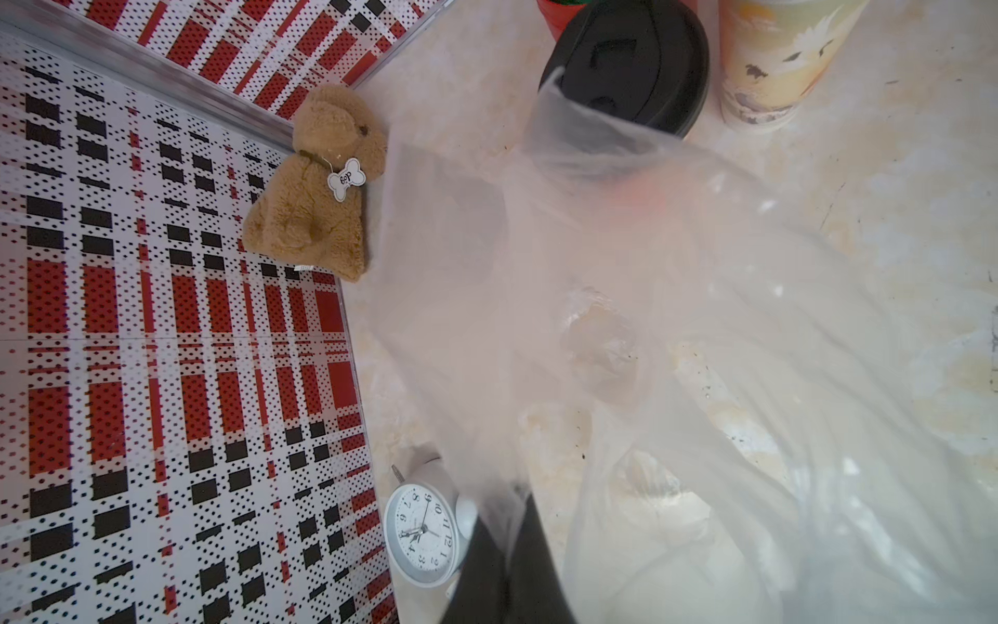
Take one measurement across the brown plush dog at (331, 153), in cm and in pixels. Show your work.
Actual size ≈ 21.4 cm
Edges: (299, 264), (350, 91)
Apparent size = √((350 − 299)² + (264 − 91)²) = 180 px
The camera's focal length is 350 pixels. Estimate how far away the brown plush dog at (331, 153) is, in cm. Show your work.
Depth = focal length × actual size / apparent size = 350 × 21.4 / 180 = 41.6 cm
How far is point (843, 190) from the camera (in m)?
0.272
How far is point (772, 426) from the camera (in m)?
0.282
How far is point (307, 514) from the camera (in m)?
0.450
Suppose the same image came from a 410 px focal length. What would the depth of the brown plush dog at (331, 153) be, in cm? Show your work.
Depth = focal length × actual size / apparent size = 410 × 21.4 / 180 = 48.7 cm
